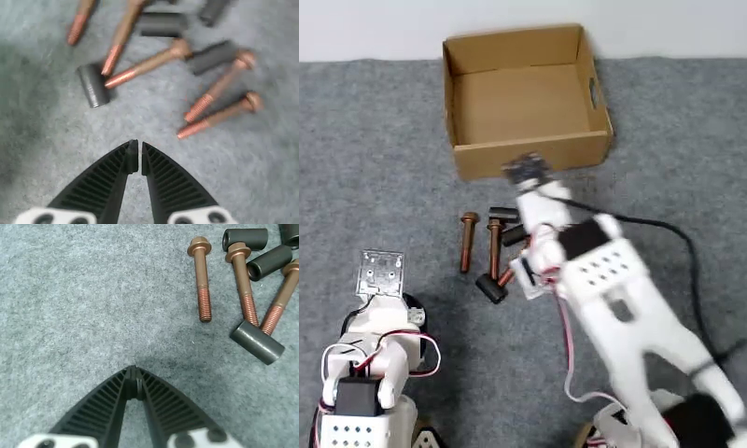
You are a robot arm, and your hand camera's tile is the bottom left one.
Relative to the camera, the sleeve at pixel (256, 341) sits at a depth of 152 mm.
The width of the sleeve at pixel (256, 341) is 17 mm.
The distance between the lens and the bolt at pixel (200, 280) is 176 mm.
